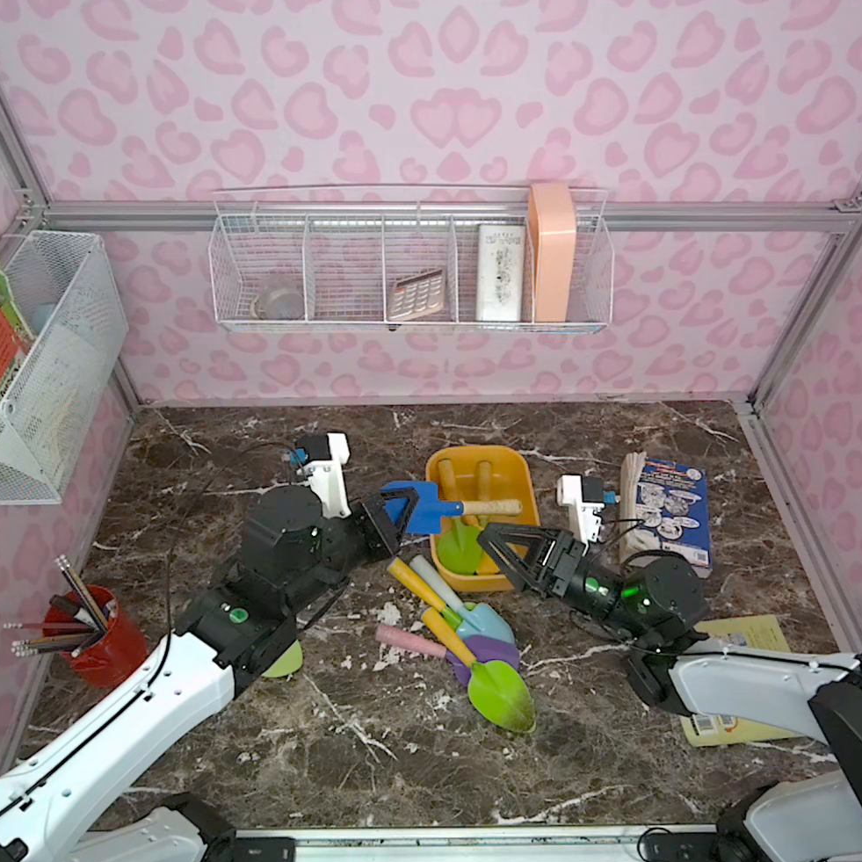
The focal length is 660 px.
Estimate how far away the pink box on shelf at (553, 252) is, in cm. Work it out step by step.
Actual size ≈ 18.5 cm
Opposite edges: (550, 182), (556, 323)
Apparent size = sqrt((556 - 550)^2 + (323 - 182)^2) = 141 px
Depth = focal length * actual size / apparent size = 660 * 18.5 / 141 = 86.6 cm
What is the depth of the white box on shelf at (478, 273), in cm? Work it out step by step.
Actual size ≈ 13.8 cm
Opposite edges: (477, 322), (478, 224)
Apparent size = sqrt((478 - 477)^2 + (322 - 224)^2) = 98 px
Depth = focal length * actual size / apparent size = 660 * 13.8 / 98 = 92.9 cm
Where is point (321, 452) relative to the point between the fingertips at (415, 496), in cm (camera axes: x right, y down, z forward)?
-9.7, -4.9, -6.2
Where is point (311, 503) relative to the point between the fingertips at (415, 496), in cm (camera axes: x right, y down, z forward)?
-9.1, -0.4, -16.7
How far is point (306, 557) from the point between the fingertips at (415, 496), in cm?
19.6
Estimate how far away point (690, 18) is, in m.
0.81
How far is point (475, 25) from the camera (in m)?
0.82
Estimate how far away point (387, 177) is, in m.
0.95
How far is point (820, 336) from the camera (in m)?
1.11
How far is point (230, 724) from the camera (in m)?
0.86
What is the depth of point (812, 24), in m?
0.81
